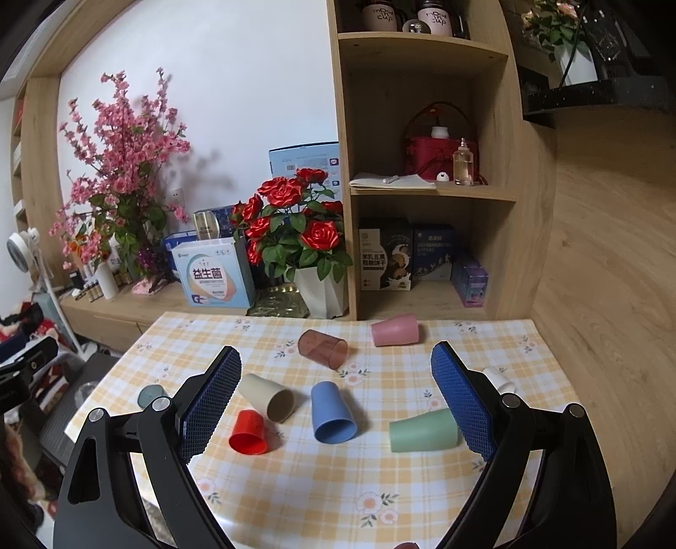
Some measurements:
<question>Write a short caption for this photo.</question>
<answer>A two-fingered gripper reaches over a table scattered with colorful cups, with flowers and shelves behind.</answer>
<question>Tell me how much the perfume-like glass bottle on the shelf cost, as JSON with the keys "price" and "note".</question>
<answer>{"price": null, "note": "The price can't be told from the photo."}</answer>
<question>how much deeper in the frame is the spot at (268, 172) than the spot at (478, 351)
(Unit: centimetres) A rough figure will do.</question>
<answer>around 37 centimetres</answer>
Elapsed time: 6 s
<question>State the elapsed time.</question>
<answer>6 seconds</answer>
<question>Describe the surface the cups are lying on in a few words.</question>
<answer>A yellow and white checked tablecloth with flowers</answer>
